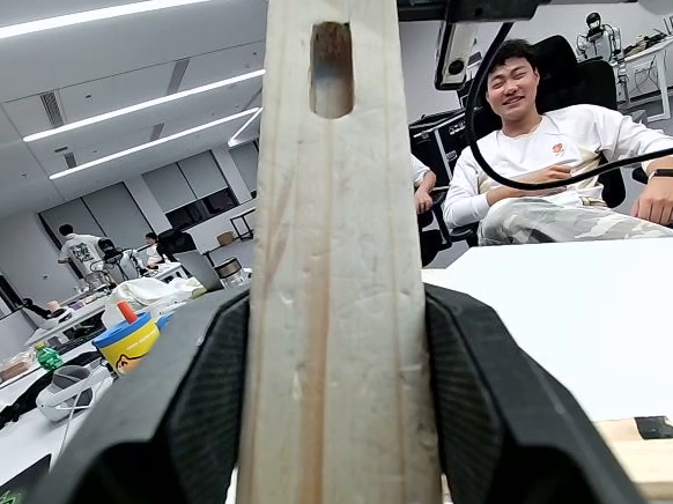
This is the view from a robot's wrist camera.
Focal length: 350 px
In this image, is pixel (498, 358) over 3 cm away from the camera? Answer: Yes.
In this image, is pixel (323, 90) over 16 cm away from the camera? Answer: No.
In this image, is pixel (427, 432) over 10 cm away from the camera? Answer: No.
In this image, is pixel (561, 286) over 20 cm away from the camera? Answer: Yes.
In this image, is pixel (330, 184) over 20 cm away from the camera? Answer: No.
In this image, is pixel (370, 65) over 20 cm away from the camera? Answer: No.
